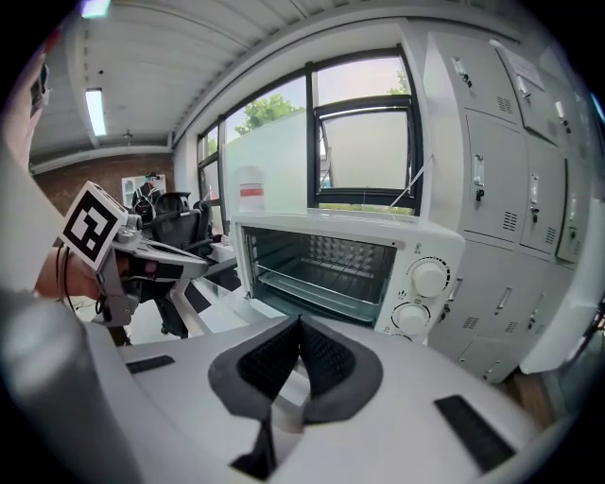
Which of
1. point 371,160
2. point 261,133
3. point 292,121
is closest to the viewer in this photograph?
point 371,160

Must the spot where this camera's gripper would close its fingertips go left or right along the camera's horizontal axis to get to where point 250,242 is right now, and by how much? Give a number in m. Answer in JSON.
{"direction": "left", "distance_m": 0.122}

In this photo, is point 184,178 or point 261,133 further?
point 184,178

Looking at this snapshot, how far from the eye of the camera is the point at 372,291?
338 millimetres

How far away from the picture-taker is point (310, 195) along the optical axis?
51.18 inches

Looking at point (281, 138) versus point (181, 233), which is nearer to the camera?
point (181, 233)

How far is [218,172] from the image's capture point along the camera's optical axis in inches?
77.45

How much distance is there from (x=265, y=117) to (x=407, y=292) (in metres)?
2.154

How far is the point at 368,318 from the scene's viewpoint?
238 mm

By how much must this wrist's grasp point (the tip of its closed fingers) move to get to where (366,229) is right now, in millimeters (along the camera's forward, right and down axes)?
(60, 86, -72)

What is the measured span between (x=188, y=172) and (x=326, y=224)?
3.318 metres

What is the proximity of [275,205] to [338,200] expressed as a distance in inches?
31.24

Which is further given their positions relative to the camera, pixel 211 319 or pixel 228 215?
pixel 228 215

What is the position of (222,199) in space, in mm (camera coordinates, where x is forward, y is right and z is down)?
(2123, -1313, -742)

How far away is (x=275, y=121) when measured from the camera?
52.79 inches

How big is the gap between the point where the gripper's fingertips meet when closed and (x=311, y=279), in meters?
0.326

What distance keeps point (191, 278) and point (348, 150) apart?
4.851 feet

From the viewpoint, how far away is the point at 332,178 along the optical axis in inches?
52.45

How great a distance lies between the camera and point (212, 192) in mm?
2356

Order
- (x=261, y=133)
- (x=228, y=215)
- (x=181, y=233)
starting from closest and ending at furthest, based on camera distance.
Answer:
1. (x=181, y=233)
2. (x=261, y=133)
3. (x=228, y=215)

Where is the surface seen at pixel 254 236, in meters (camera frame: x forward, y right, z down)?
(0.356, -0.122, -0.021)

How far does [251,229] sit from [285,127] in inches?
62.22

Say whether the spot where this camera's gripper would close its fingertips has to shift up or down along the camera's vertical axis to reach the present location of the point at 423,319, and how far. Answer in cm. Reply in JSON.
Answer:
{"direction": "down", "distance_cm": 4.0}

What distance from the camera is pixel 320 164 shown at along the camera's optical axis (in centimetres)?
123.7

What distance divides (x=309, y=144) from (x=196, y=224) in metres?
1.261

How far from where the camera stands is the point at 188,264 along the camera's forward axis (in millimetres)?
159

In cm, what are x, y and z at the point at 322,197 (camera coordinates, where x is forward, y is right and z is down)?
(128.4, 19.2, -44.5)
